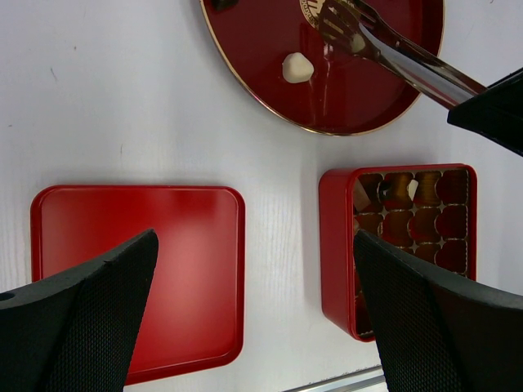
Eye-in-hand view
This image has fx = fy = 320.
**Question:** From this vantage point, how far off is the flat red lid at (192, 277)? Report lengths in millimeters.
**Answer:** 320mm from the camera.

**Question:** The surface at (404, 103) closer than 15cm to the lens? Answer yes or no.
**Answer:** No

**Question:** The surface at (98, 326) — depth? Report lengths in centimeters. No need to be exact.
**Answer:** 9cm, roughly.

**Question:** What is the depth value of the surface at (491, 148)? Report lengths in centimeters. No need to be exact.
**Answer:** About 47cm.

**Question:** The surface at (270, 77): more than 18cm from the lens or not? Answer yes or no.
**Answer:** Yes

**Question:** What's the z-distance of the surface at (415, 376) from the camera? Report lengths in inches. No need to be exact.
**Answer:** I'd estimate 4in.

